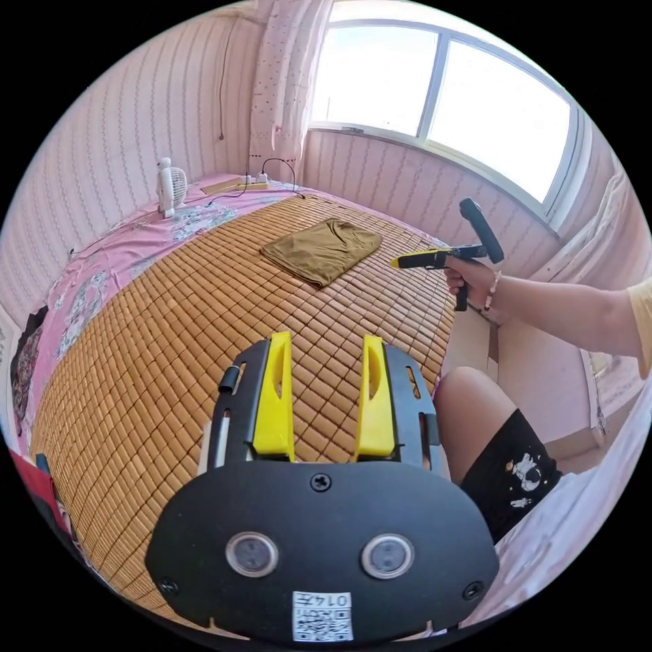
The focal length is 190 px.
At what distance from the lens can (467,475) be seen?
0.226 metres

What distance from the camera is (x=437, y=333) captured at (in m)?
0.468

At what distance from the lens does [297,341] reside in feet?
1.356

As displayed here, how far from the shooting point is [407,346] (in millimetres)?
439
